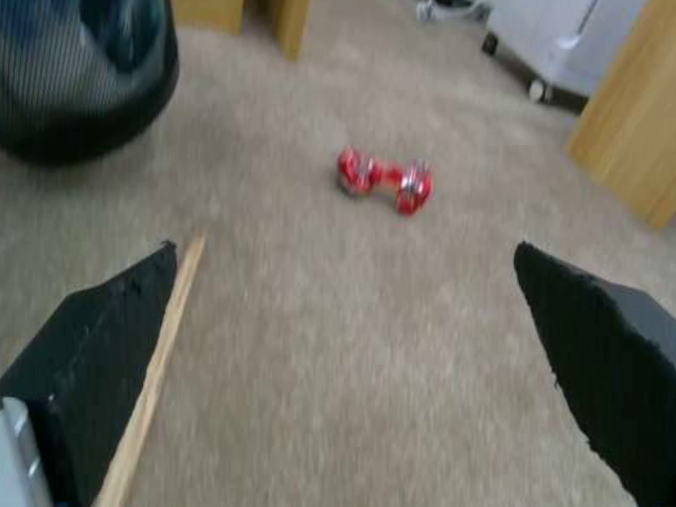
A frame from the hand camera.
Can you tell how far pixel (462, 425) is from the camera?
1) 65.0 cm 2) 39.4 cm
2)
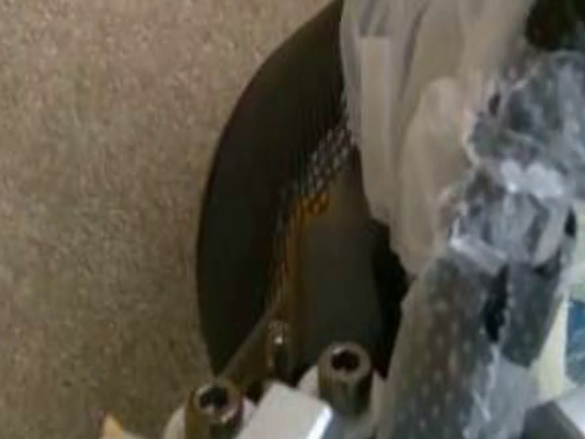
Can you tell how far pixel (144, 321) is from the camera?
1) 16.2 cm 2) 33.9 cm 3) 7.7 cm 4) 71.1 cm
2)
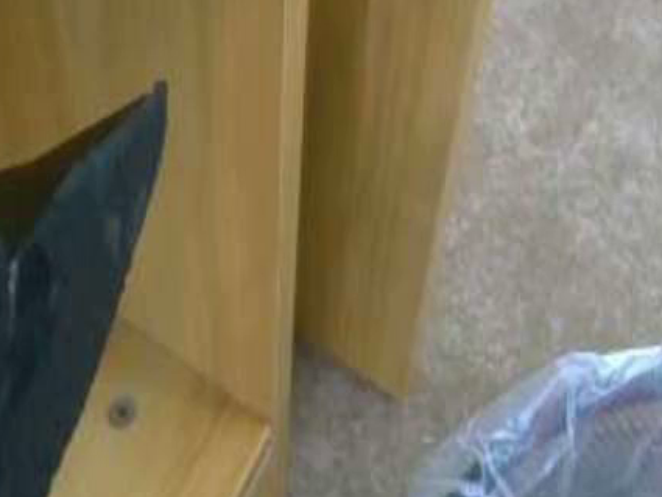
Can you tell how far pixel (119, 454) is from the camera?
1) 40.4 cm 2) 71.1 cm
1)
